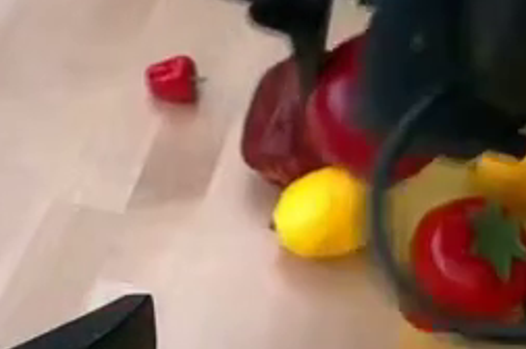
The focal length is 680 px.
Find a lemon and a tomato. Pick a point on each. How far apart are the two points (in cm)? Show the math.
Lemon: pixel (321, 204), depth ≈ 38.4 cm
Tomato: pixel (472, 269), depth ≈ 34.5 cm
Gap in the image plane ≈ 8.5 cm
Depth gap = 38.4 − 34.5 = 3.9 cm
Distance = √(gap in the image plane² + depth gap²) = √(8.5² + 3.9²) = 9.4 cm
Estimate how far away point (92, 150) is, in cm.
45.5
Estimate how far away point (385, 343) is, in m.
0.383
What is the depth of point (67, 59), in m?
0.505
